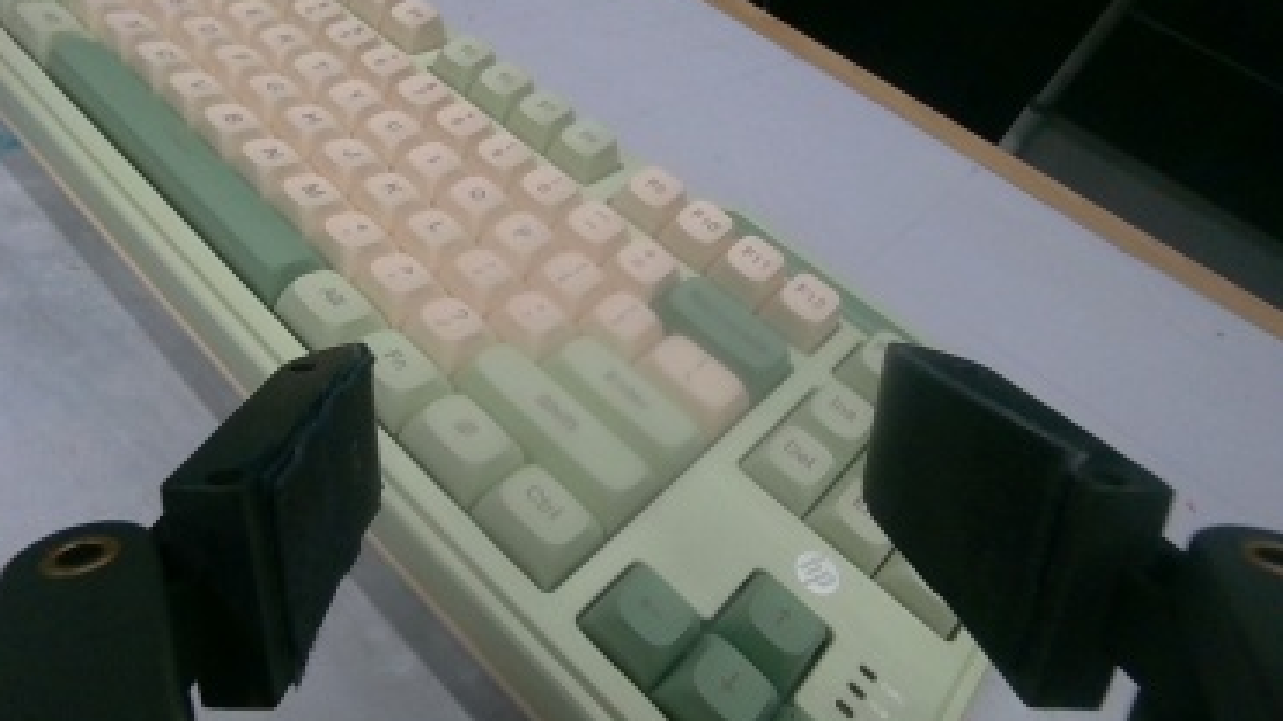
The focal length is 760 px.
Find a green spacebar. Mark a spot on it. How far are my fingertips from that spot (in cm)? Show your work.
Where the fingertips would meet: pixel (623, 415), depth ~ 11.2 cm
Green spacebar: pixel (244, 230), depth ~ 18.4 cm
Ahead = object depth - fingertip depth = 18.4 - 11.2 = 7.2 cm
Right of the fingertips ~ -8.7 cm
Down from the fingertips ~ -4.1 cm
Distance = sqrt(ahead**2 + right**2 + down**2) = sqrt(7.2**2 + (-8.7)**2 + (-4.1)**2) = 12.0 cm
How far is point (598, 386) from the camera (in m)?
0.177
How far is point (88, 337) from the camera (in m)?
0.186
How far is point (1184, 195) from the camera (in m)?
1.330
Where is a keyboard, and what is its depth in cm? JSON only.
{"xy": [348, 188], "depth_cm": 20.9}
